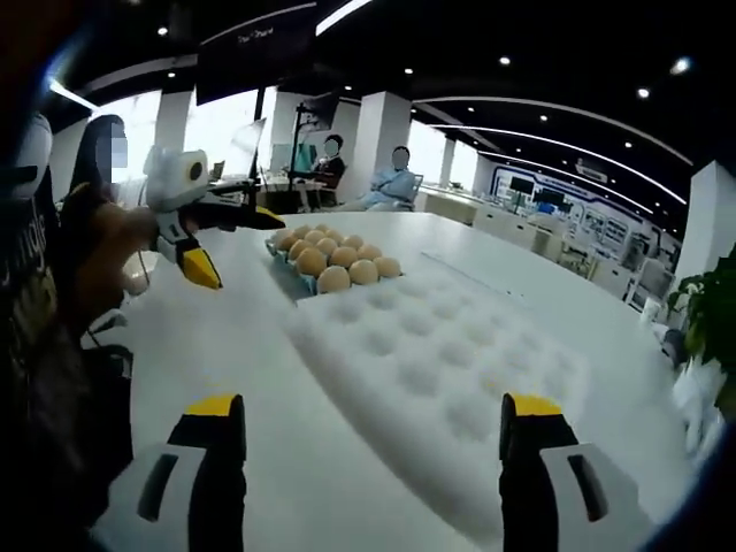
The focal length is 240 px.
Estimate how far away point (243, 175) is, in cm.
73.8
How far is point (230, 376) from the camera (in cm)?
18.2
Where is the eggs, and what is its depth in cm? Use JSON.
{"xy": [334, 278], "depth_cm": 28.7}
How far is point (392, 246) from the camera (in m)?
0.590
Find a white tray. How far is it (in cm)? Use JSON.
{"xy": [449, 368], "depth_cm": 19.5}
